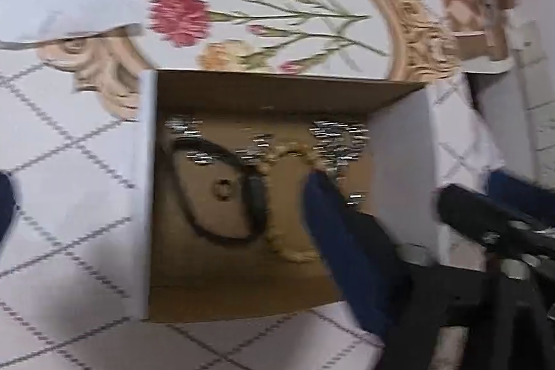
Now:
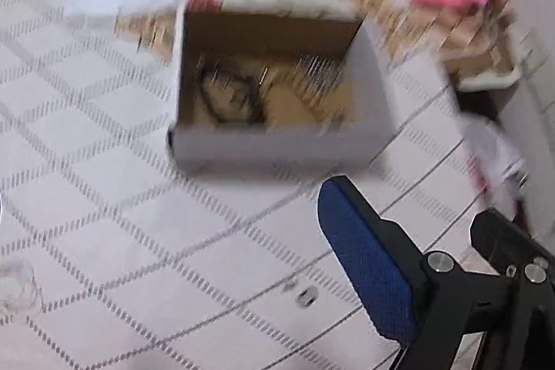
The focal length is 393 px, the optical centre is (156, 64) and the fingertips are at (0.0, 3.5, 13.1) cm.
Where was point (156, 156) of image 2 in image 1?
[114, 273]
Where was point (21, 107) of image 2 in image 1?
out of view
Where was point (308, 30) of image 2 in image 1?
[327, 90]
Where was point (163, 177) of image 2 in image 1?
[125, 303]
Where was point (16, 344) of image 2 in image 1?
out of view
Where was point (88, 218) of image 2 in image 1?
[32, 355]
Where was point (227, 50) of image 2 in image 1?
[212, 110]
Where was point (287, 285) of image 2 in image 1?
out of view
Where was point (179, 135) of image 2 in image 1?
[151, 310]
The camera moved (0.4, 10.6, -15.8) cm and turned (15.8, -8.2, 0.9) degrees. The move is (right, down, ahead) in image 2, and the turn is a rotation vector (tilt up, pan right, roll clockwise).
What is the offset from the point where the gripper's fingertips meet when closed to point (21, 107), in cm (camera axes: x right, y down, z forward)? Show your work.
Match in image 1: out of view, so can't triangulate
Depth ≈ 36.5 cm
Right of the camera ≈ -13.2 cm
Down from the camera ≈ 4.2 cm
Offset = (right, down, depth) − fingertips = (-13.2, 4.2, 36.5) − (0.0, 3.5, 13.1) = (-13.2, 0.7, 23.4) cm
Between the fingers? no
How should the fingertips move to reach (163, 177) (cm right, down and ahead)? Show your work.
Match in image 1: (125, 303)
Lens distortion: too large to triangulate
Depth ≈ 32.0 cm
Right of the camera ≈ 0.5 cm
Down from the camera ≈ 9.5 cm
Offset = (right, down, depth) − fingertips = (0.5, 9.5, 32.0) − (0.0, 3.5, 13.1) = (0.5, 6.0, 18.9) cm
Between the fingers? no
